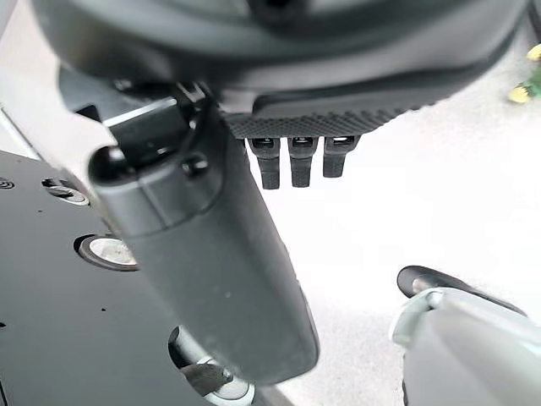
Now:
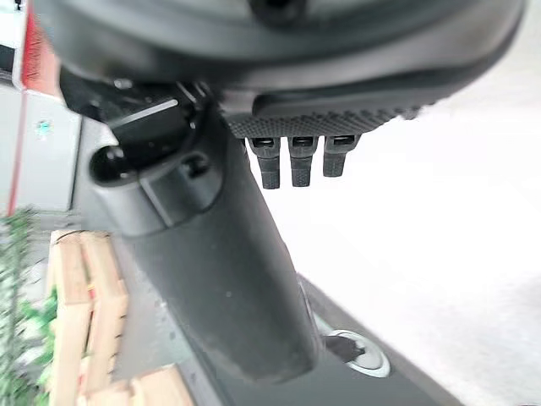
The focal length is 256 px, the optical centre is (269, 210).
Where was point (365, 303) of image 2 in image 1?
hidden
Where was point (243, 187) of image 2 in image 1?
on the gripper
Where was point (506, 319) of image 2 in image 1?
[354, 349]
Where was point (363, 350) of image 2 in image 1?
[227, 381]
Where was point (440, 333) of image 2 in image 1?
hidden
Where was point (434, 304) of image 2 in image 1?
hidden
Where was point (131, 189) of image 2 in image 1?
on the gripper
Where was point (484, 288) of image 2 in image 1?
[340, 318]
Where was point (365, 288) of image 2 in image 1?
hidden
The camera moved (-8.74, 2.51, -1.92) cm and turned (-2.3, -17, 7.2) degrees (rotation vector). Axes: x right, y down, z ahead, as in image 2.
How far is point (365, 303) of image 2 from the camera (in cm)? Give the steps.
Match in image 1: hidden, so can't triangulate
Depth ~ 63.5 cm
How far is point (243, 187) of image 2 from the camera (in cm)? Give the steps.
Match in image 1: it moves with the camera, so can't triangulate
Depth ~ 6.4 cm
